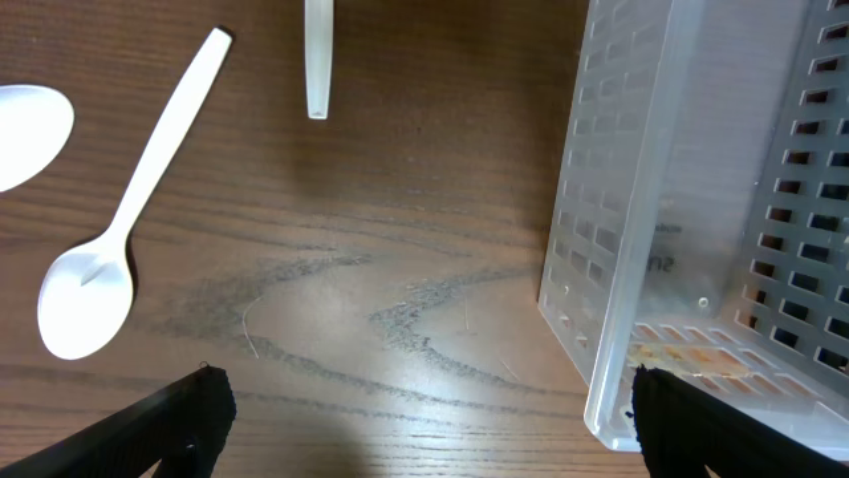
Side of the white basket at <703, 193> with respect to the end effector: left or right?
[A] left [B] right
[B]
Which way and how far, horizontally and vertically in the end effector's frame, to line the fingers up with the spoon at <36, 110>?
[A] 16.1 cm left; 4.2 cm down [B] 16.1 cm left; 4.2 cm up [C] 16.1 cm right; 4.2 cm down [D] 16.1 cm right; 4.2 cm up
[B]
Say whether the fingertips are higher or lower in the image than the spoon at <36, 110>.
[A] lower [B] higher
[A]
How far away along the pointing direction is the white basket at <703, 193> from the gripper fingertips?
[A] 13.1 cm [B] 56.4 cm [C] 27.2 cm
[A]
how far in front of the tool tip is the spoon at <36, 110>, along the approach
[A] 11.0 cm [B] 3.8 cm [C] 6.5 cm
[A]
